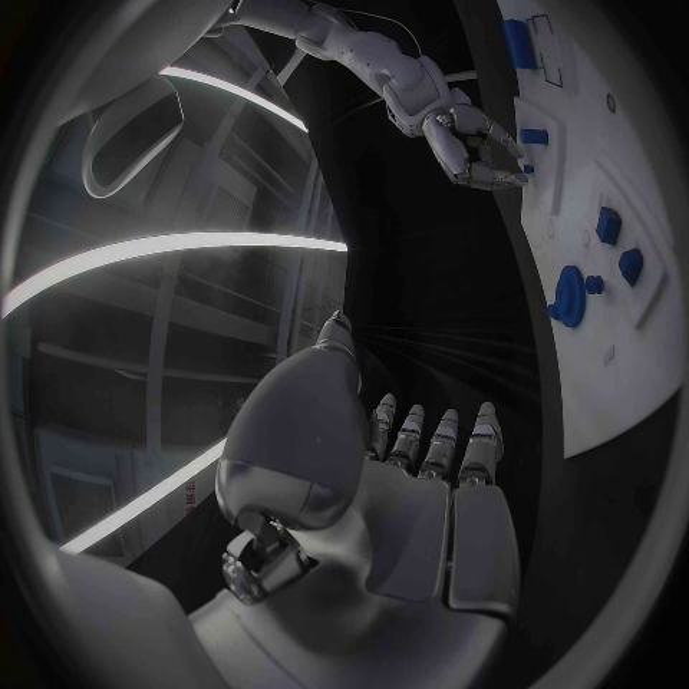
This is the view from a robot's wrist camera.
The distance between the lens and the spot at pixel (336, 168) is 1.2 meters.
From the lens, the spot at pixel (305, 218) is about 2.1 meters away.
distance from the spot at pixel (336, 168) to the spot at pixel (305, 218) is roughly 1.0 meters
